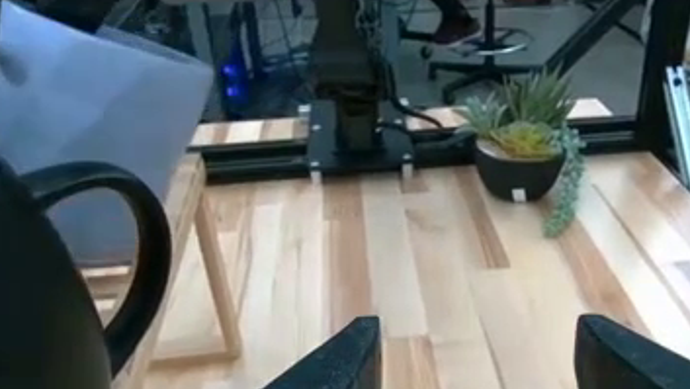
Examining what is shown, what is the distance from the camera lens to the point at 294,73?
3.506 meters

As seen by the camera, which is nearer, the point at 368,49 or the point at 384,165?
the point at 368,49

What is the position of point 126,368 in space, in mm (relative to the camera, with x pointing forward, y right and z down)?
(256, -85, 69)

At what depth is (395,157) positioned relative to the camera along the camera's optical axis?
77.0 cm

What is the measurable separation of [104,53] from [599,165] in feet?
2.107

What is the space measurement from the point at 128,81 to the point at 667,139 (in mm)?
699

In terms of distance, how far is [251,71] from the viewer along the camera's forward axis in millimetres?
3328

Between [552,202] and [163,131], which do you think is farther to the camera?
[552,202]

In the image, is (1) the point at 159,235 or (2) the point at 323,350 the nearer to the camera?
(2) the point at 323,350

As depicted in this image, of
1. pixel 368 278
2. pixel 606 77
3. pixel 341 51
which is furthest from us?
pixel 606 77

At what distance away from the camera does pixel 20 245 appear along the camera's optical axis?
171mm

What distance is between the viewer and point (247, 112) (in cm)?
306.9

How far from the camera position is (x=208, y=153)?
83.7cm

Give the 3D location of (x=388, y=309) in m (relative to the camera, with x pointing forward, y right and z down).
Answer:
(0.549, 0.038, 0.101)

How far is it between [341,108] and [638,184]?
36.4 cm

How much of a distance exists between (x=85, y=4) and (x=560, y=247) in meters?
0.467

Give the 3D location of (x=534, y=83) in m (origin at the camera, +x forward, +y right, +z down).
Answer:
(0.718, 0.219, -0.128)

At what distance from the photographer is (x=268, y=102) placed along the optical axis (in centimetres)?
315.5

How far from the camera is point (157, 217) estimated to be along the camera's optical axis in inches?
9.26

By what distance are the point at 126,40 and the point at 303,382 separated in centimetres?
29.9

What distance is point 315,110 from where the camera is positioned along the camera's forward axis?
2.967ft

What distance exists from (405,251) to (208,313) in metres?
0.197

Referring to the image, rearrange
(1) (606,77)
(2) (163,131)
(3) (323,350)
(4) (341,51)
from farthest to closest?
(1) (606,77)
(4) (341,51)
(2) (163,131)
(3) (323,350)
